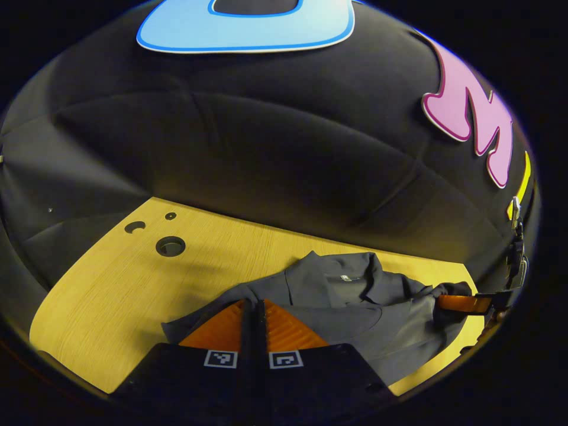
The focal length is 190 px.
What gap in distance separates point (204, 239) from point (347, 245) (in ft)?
0.972

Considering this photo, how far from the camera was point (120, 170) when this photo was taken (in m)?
0.279

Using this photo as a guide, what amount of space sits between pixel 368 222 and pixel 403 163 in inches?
5.73

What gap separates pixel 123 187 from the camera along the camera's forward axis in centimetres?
32.2

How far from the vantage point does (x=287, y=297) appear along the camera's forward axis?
0.247 meters

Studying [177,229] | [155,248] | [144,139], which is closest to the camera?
[144,139]

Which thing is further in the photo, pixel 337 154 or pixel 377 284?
pixel 377 284

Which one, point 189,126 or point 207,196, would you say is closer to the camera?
point 189,126

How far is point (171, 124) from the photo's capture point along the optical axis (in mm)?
208

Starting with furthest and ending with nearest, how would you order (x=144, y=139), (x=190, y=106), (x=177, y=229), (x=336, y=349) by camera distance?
1. (x=177, y=229)
2. (x=144, y=139)
3. (x=190, y=106)
4. (x=336, y=349)

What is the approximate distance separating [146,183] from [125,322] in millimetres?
305

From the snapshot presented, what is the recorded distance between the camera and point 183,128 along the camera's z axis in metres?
0.214

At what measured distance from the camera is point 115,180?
0.300 meters

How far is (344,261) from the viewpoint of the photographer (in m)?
0.346

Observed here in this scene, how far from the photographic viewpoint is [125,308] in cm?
15.8

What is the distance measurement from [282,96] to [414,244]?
428 mm

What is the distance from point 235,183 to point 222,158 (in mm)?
54

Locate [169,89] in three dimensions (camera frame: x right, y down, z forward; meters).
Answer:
(-0.141, -0.190, 0.164)

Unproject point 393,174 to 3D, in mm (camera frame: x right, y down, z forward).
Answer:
(165, -65, 244)

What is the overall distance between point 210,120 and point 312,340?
0.273 metres

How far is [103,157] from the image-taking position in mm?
247

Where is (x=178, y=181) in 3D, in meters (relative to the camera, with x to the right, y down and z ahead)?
(-0.189, -0.066, 0.301)
